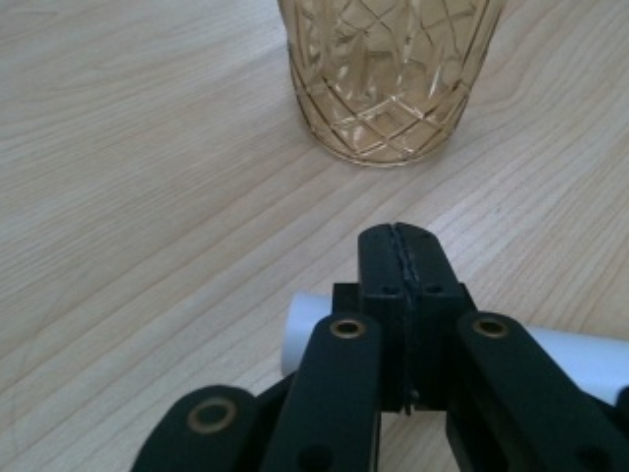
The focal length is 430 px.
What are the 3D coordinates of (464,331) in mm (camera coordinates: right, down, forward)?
(25, 16, 69)

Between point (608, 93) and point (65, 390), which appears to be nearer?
point (65, 390)

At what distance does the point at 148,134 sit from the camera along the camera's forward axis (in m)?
0.184

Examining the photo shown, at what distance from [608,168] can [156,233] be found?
0.181 metres

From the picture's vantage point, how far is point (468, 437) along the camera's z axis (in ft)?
0.224

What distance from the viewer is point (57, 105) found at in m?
0.194

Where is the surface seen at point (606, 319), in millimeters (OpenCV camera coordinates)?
(100, 29, 137)

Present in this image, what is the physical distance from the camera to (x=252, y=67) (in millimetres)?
201

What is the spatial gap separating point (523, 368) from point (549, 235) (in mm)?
112

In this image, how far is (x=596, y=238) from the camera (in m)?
0.152

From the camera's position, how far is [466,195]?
163 millimetres

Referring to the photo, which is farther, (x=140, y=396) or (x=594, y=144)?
(x=594, y=144)

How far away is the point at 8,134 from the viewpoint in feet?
0.615

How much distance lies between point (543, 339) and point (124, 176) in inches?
6.26

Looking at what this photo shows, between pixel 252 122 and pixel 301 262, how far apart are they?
0.228ft

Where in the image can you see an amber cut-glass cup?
[388, 79]

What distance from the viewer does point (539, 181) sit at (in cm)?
16.5

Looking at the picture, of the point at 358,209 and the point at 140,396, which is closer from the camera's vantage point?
the point at 140,396
